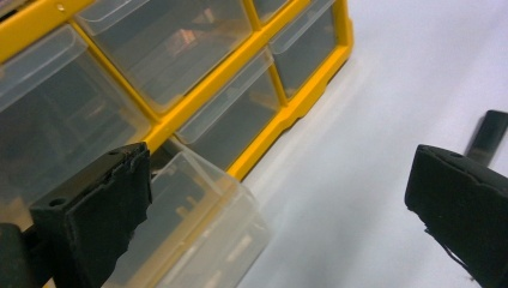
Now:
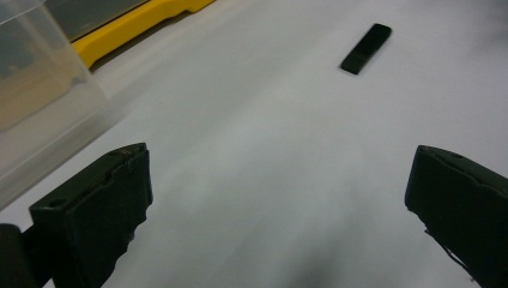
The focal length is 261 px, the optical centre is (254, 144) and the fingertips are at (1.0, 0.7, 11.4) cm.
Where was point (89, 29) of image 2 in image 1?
[234, 158]
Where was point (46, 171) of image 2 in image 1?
[232, 286]
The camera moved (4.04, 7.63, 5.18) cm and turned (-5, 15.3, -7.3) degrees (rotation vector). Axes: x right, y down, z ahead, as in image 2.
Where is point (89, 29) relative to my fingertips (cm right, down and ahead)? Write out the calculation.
Match in image 1: (234, 158)
Lens distortion: small
With the camera's turn undone = (234, 158) rotated by (5, -15.3, 7.3) degrees = (161, 128)
Parallax in y = 128 - 29 = 99 px
Pixels from centre = 128 - 144 = -16 px
Depth = (focal length * move down - pixels from centre * move ahead) / parallax = (261 * 7.63 - (-16) * 5.18) / 99 = (1991.43 - (-82.88)) / 99 = 2074.31 / 99 = 21.0 cm
Right of the camera ≈ -13.5 cm
Down from the camera ≈ -9.3 cm
Offset = (right, down, depth) - fingertips = (-13.5, -9.3, 21.0) - (1.0, 0.7, 11.4) = (-14.5, -10.0, 9.6) cm
Is that point where the fingertips would close? no
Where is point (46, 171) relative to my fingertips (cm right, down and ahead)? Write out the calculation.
Match in image 1: (232, 286)
Lens distortion: small
With the camera's turn undone = (232, 286) rotated by (5, -15.3, 7.3) degrees = (144, 258)
Parallax in x = 144 - 46 = 98 px
Pixels from centre = 144 - 254 = -110 px
Depth = (focal length * move right - pixels from centre * move ahead) / parallax = (261 * 4.04 - (-110) * 5.18) / 98 = (1054.44 - (-569.8)) / 98 = 1624.24 / 98 = 16.6 cm
Right of the camera ≈ -13.4 cm
Down from the camera ≈ 1.7 cm
Offset = (right, down, depth) - fingertips = (-13.4, 1.7, 16.6) - (1.0, 0.7, 11.4) = (-14.4, 1.0, 5.2) cm
Is that point where the fingertips would close? no
